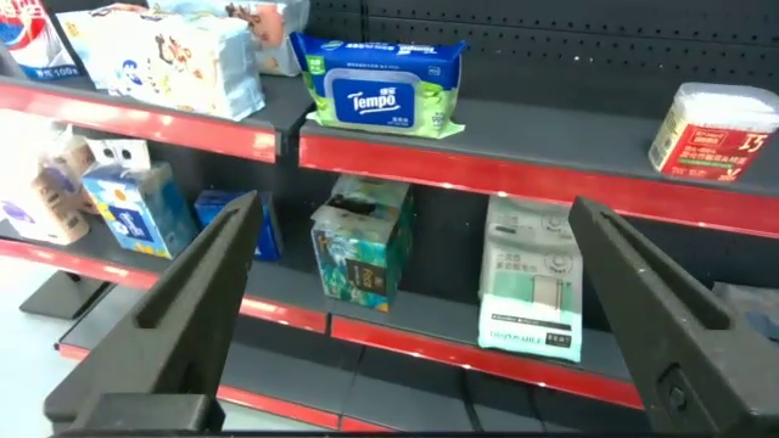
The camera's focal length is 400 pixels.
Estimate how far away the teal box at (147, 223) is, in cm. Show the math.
Actual size ~ 18.5 cm
Endpoints: (123, 168), (163, 257)
Apparent size = sqrt((163 - 123)**2 + (257 - 168)**2) = 98 px
Depth = focal length * actual size / apparent size = 400 * 18.5 / 98 = 75.5 cm
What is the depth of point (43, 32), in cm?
53.5
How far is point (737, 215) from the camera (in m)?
0.41
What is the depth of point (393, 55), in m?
0.42
